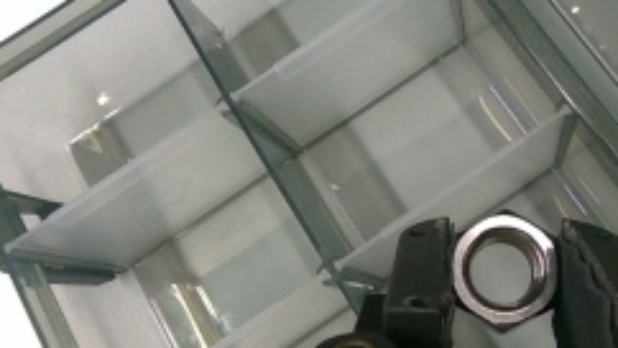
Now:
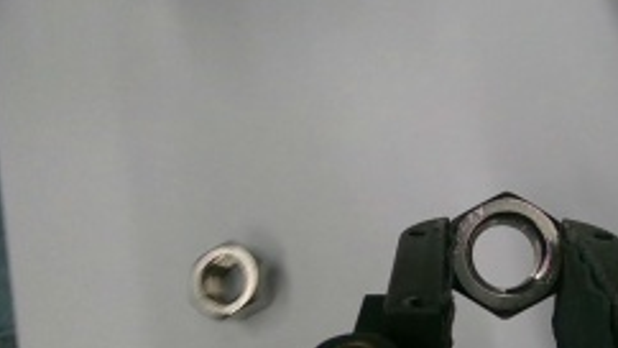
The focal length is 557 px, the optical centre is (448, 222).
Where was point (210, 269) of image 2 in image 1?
out of view
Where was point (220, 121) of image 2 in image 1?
out of view
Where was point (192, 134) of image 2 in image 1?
out of view
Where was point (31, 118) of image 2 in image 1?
out of view
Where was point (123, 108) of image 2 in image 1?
out of view
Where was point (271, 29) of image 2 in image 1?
out of view
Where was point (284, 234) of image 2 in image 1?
out of view
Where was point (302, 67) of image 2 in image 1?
out of view
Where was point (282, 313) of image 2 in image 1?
out of view
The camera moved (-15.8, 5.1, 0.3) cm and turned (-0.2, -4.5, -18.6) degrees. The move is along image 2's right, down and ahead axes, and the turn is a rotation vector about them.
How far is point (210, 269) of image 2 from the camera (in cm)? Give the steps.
Same point in image 1: out of view, so can't triangulate
Depth by eye ≈ 16.8 cm
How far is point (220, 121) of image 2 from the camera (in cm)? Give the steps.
Same point in image 1: out of view, so can't triangulate
Depth by eye ≈ 18.8 cm
